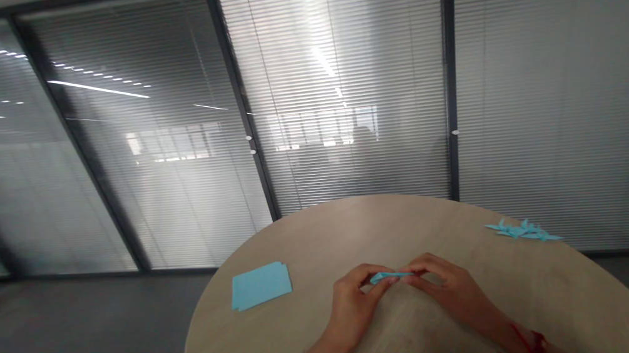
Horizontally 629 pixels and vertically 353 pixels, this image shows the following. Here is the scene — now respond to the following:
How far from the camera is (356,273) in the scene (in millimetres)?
302

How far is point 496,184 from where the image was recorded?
37.97 inches

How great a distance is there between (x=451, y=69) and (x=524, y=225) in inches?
37.97

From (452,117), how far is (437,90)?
0.203 m

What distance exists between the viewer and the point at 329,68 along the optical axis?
9.819 ft

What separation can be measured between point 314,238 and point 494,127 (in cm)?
114.1

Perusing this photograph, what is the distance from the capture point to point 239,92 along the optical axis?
110.7cm

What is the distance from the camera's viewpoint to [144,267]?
2007 millimetres

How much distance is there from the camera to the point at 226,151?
4364mm

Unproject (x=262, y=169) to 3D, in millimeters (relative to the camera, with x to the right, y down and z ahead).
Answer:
(-301, -62, 1252)

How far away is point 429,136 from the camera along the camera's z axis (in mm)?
1029

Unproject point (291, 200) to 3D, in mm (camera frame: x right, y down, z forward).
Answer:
(-145, 213, 1398)

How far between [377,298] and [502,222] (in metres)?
0.516

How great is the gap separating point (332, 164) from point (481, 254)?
1.628 m

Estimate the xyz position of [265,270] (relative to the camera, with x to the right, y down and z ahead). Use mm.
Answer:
(-113, 299, 534)

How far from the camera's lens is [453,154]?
38.83 inches

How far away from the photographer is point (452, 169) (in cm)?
103.5

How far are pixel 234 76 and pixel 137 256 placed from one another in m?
2.002
